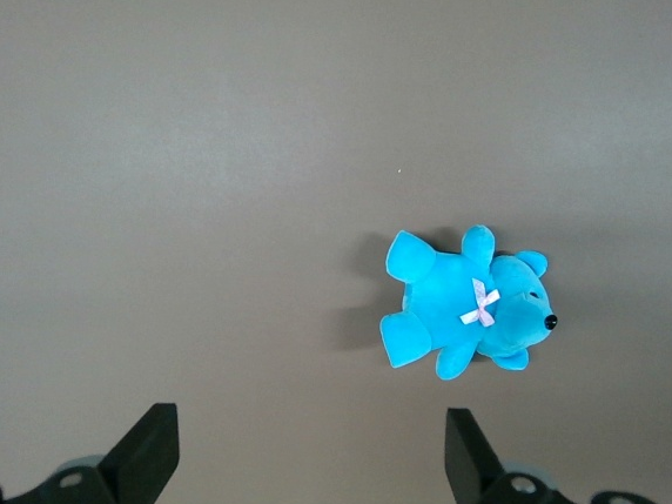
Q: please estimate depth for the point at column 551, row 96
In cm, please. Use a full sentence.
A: From the lens, the point at column 551, row 96 is about 50.8 centimeters away.
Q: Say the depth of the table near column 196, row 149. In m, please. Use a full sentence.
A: Measured from the camera, the table near column 196, row 149 is 0.536 meters away.
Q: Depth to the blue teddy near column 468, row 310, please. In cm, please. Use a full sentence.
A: In camera coordinates, the blue teddy near column 468, row 310 has a depth of 50.4 centimeters.
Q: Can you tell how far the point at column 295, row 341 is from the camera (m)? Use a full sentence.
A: The point at column 295, row 341 has a depth from the camera of 0.566 meters.
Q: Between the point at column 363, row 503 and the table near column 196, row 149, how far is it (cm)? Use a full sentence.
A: Taking depth into account, the table near column 196, row 149 and the point at column 363, row 503 are 49.9 centimeters apart.
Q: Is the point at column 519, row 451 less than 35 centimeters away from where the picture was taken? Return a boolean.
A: False
